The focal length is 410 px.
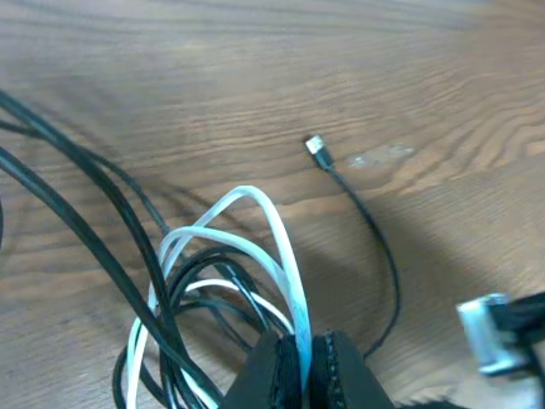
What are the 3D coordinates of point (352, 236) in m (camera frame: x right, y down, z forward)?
(0.073, 0.029, 0.368)

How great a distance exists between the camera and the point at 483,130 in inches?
19.21

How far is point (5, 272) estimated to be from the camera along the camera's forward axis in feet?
0.884

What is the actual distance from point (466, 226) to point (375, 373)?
0.191m

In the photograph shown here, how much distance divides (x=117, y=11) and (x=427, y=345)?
39.8 centimetres

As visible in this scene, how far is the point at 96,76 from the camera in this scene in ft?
1.097

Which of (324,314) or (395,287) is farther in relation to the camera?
(395,287)

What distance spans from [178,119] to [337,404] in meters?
0.312

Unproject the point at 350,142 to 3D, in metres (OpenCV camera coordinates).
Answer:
(0.078, -0.062, 0.405)

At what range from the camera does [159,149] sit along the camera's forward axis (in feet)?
1.090

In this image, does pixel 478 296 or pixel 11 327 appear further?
pixel 478 296

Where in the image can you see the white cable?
(283, 241)

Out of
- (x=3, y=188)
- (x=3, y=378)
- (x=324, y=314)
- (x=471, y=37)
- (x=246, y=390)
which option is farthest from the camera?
(x=471, y=37)

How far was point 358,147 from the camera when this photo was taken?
1.334ft

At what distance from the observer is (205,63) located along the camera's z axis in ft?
1.230

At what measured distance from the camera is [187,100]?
35.6 cm

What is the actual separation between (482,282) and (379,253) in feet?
0.421

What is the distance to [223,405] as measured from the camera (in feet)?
0.203
